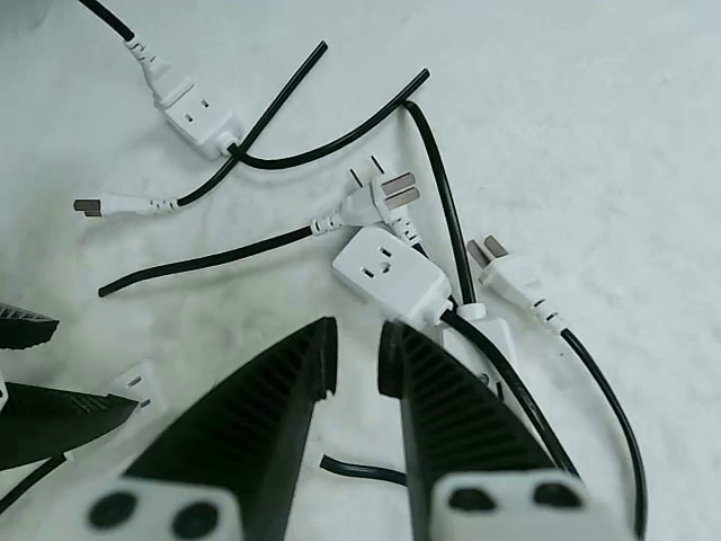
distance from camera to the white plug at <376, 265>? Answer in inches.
8.9 inches
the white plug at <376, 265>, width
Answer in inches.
1.1 inches
